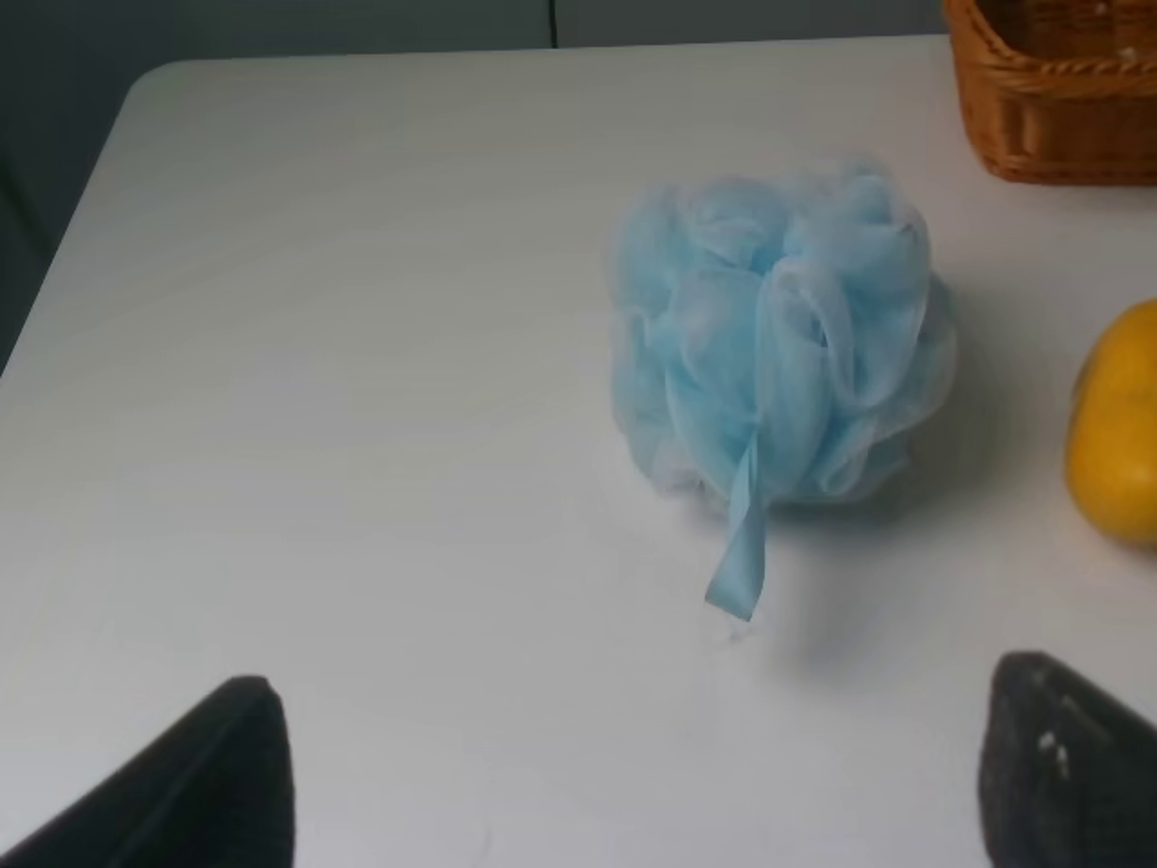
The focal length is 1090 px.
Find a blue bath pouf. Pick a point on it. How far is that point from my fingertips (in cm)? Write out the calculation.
Where the fingertips would meet: at (618, 707), depth ≈ 12.4 cm
Blue bath pouf: at (780, 333), depth ≈ 38.1 cm
Ahead = object depth - fingertip depth = 38.1 - 12.4 = 25.7 cm
Right of the fingertips ≈ 6.3 cm
Down from the fingertips ≈ -6.7 cm
Distance = sqrt(ahead^2 + right^2 + down^2) = sqrt(25.7^2 + 6.3^2 + (-6.7)^2) = 27.3 cm
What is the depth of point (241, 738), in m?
0.107
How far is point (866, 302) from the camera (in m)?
0.389
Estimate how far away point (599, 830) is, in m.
0.376
